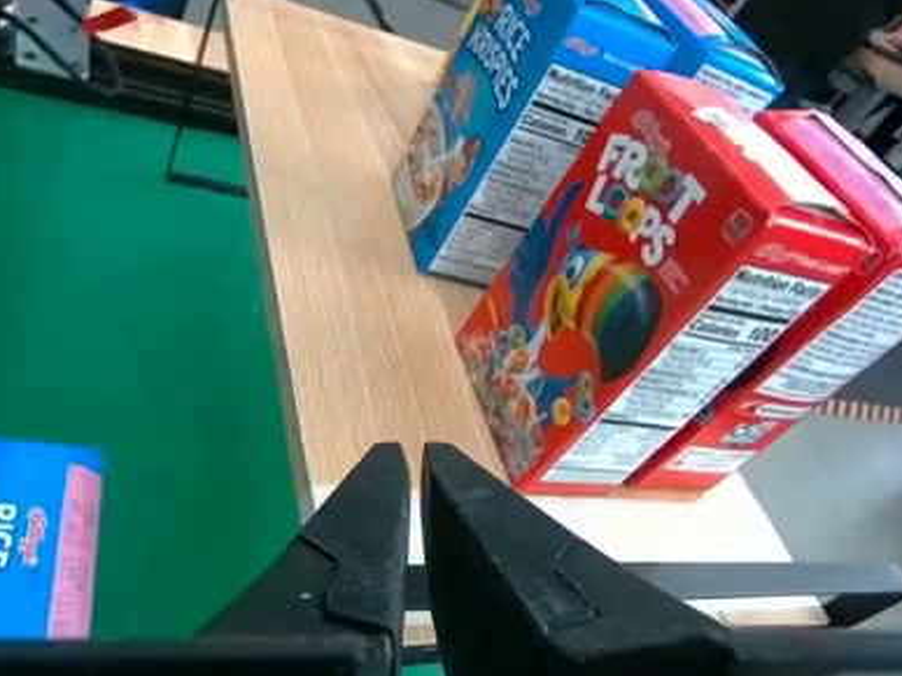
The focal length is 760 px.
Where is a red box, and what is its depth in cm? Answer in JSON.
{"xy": [691, 243], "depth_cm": 19.9}
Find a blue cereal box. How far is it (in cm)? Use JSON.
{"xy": [17, 565], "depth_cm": 19.8}
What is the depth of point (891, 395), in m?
2.644
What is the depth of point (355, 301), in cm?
29.2
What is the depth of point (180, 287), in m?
0.475
